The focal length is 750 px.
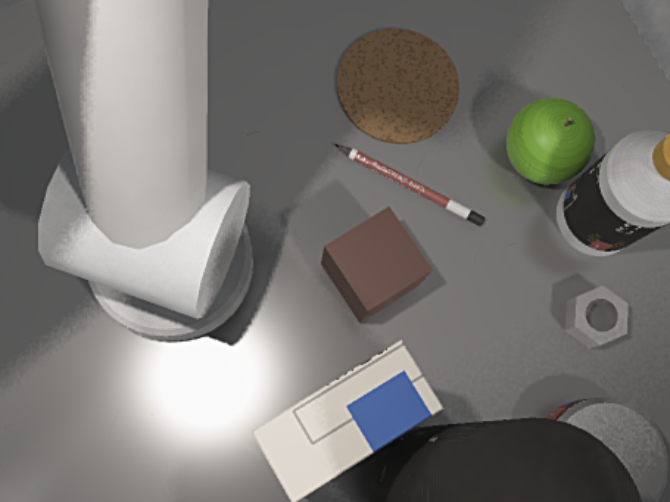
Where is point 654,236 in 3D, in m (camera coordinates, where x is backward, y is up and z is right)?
(-0.578, 0.011, 0.247)

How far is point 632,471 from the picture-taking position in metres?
0.499

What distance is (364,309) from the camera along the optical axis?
50.2cm

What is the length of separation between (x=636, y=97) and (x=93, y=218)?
1.440 ft

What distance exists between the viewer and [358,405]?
0.359 m

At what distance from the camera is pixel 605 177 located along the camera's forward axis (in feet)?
1.605

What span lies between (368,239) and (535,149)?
0.456ft

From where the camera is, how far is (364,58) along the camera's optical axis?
23.41 inches

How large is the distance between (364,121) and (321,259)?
0.118m

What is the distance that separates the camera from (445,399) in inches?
21.15

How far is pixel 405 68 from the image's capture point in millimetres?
595

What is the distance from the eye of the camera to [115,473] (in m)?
0.510

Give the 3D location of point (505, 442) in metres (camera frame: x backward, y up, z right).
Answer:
(-0.292, -0.076, 0.067)

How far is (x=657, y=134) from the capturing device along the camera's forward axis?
19.03 inches

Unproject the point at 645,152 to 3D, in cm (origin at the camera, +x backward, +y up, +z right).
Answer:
(-46.9, 6.2, 19.4)
